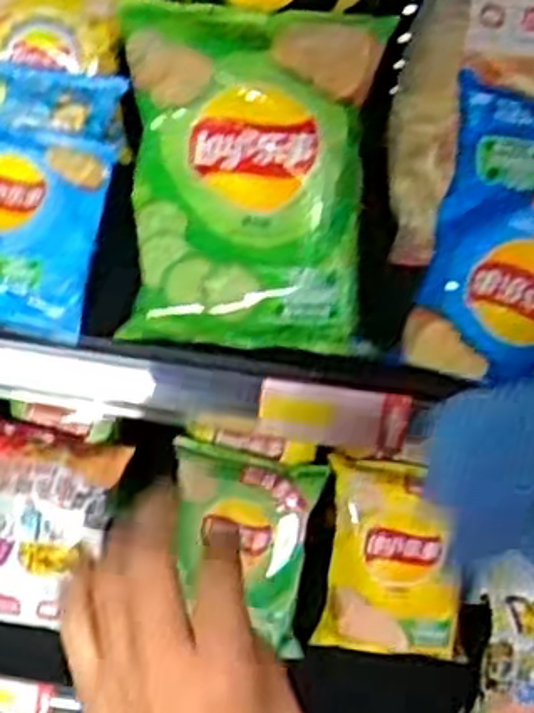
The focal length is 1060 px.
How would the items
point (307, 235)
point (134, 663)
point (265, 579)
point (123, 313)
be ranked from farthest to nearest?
point (265, 579) → point (123, 313) → point (307, 235) → point (134, 663)

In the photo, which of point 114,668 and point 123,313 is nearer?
point 114,668

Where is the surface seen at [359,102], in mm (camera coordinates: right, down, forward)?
(54, -151, 634)

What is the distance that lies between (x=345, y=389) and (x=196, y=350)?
9.9 centimetres

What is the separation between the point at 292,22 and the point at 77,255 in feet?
0.662

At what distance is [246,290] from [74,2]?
0.259 meters

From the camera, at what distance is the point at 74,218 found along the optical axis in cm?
69.4

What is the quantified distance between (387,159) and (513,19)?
11.8 cm

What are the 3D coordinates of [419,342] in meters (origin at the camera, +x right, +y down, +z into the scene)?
(0.093, -0.009, 0.659)

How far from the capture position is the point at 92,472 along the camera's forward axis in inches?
44.81

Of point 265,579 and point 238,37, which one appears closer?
point 238,37

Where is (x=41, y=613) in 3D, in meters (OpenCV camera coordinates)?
(-0.245, 0.278, 1.133)

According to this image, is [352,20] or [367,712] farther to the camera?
[367,712]

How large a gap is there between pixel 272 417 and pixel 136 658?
0.281m

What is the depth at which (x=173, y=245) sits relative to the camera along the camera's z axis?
663mm

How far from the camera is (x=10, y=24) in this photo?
756 mm

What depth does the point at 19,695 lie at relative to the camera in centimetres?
114.4

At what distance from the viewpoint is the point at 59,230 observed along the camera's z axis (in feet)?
2.276

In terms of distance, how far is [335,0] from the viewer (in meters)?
0.658

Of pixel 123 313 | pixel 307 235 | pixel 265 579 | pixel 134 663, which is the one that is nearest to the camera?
pixel 134 663

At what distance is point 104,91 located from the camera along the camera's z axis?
2.379 feet

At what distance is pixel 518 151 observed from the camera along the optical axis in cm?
60.8

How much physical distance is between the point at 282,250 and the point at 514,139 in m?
0.149
